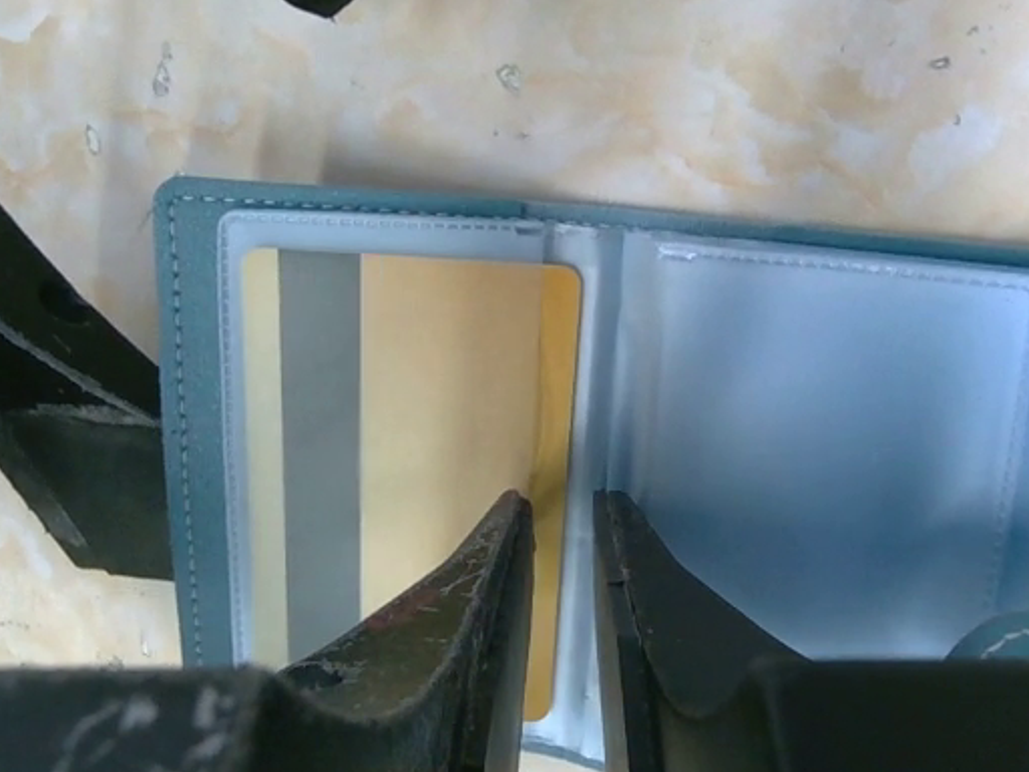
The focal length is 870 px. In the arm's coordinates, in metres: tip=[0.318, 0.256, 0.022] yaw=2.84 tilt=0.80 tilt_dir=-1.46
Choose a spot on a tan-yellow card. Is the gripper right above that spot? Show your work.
Tan-yellow card: pixel (443, 382)
Going straight down, the gripper lands at: (566, 507)
Offset right in the picture ≈ -0.018 m
Offset up in the picture ≈ 0.022 m
Picture right, in the arm's axes = (cos(yaw), sin(yaw)) = (cos(2.84), sin(2.84)) = (-0.955, 0.297)
Picture up, in the arm's axes = (-sin(yaw), cos(yaw)) = (-0.297, -0.955)
Move = offset right × picture right + offset up × picture up = -0.018 × (-0.955, 0.297) + 0.022 × (-0.297, -0.955) = (0.011, -0.026) m
Goal = tip + move = (0.318, 0.256) + (0.011, -0.026) = (0.329, 0.230) m
Distance to move = √(0.011² + (-0.026)²) = 0.028 m
Lined up (within 0.02 m)? 0.028 ≥ 0.02, so no
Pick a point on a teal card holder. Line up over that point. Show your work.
Teal card holder: pixel (189, 405)
Going straight down, the gripper lands at: (566, 507)
Offset right in the picture ≈ -0.061 m
Offset up in the picture ≈ 0.018 m
Picture right, in the arm's axes = (cos(yaw), sin(yaw)) = (cos(2.84), sin(2.84)) = (-0.955, 0.297)
Picture up, in the arm's axes = (-sin(yaw), cos(yaw)) = (-0.297, -0.955)
Move = offset right × picture right + offset up × picture up = -0.061 × (-0.955, 0.297) + 0.018 × (-0.297, -0.955) = (0.053, -0.035) m
Goal = tip + move = (0.318, 0.256) + (0.053, -0.035) = (0.371, 0.221) m
Distance to move = √(0.053² + (-0.035)²) = 0.064 m
Lined up before the move (within 0.02 m)? 0.064 ≥ 0.02, so no
